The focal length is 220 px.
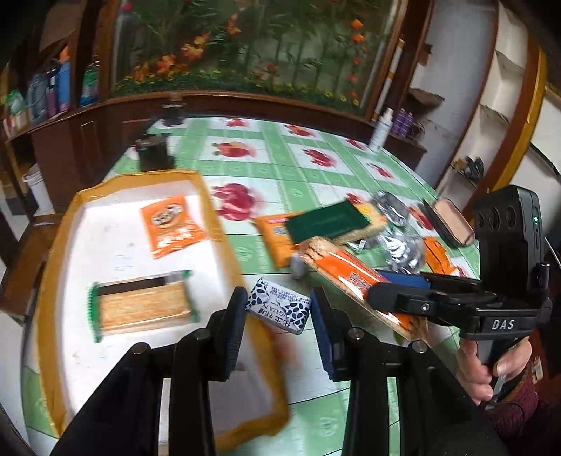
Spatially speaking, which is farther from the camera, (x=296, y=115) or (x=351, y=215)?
(x=296, y=115)

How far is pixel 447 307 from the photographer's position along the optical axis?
0.302ft

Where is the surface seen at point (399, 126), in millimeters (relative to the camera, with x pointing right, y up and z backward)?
(917, 830, -1299)

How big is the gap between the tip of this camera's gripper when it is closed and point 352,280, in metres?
0.050

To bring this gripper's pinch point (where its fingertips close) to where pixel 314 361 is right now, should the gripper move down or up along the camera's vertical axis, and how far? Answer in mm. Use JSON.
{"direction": "down", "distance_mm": 81}

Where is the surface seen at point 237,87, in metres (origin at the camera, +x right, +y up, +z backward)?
(-0.252, 0.910, -1.077)

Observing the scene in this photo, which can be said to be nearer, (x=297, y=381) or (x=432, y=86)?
(x=297, y=381)

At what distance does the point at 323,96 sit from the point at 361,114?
0.325 meters

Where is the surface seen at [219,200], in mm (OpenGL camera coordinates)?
(-86, 52, -303)

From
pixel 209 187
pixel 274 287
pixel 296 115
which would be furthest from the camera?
pixel 296 115

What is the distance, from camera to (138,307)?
148mm

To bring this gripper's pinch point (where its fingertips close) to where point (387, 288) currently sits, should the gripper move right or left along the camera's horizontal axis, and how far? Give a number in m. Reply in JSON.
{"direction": "right", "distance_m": 0.069}

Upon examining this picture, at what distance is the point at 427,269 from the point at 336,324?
31.0 centimetres

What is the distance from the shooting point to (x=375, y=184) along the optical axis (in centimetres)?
47.0

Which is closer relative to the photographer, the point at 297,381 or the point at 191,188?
the point at 297,381

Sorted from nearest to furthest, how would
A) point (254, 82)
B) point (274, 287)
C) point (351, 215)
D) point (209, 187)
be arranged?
1. point (274, 287)
2. point (351, 215)
3. point (209, 187)
4. point (254, 82)

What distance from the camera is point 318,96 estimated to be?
47.86 inches

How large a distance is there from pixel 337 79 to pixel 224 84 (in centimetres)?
76.2

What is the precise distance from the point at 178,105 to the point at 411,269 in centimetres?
65.8

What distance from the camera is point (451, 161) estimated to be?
3.363 feet

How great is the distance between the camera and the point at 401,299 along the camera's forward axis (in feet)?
0.373

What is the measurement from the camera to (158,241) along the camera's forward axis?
218 millimetres

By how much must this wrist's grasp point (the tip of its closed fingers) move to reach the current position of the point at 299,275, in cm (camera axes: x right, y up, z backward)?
(2.3, -0.9, -10.1)

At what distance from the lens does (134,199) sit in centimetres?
24.7

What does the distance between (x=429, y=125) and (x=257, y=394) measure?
206.2cm

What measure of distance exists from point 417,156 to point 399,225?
5.264 feet

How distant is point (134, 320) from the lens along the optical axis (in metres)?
0.140
